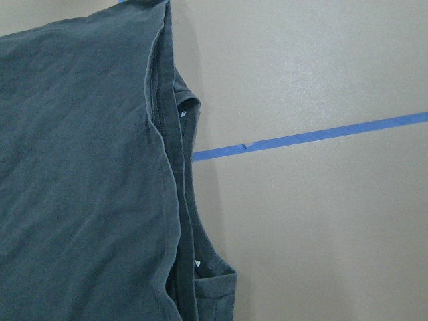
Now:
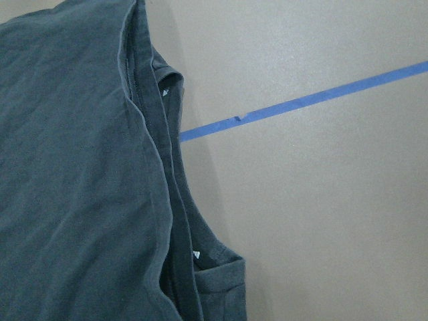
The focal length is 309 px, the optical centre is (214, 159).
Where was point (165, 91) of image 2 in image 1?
[183, 112]
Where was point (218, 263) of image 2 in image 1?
[215, 274]
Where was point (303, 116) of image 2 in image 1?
[302, 151]
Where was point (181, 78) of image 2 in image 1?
[198, 103]
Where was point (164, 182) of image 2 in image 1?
[175, 199]
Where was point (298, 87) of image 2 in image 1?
[301, 124]
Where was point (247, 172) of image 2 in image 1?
[247, 196]
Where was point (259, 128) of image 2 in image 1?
[262, 157]
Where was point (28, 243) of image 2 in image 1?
[56, 236]
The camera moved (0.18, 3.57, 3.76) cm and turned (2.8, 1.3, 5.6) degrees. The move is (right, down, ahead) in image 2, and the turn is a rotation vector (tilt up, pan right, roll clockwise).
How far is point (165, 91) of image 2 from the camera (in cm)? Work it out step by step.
Same point in image 1: (183, 112)
Lens distortion: small
With the camera's turn undone = (183, 112) rotated by (-2.8, -1.3, -5.6) degrees = (172, 131)
Disparity in y = 131 - 91 = 40 px
Pixels from centre = 131 - 159 = -28 px
Depth = (focal length * move down - pixels from centre * move ahead) / disparity = (309 * 3.57 - (-28) * 3.76) / 40 = (1103.13 - (-105.28)) / 40 = 1208.41 / 40 = 30.2 cm
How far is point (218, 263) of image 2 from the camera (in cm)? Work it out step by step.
Same point in image 1: (215, 274)
Lens distortion: small
With the camera's turn undone = (215, 274) rotated by (-2.8, -1.3, -5.6) degrees = (220, 291)
Disparity in y = 291 - 263 = 28 px
Pixels from centre = 291 - 159 = 132 px
Depth = (focal length * move down - pixels from centre * move ahead) / disparity = (309 * 3.57 - 132 * 3.76) / 28 = (1103.13 - 496.32) / 28 = 606.81 / 28 = 21.7 cm
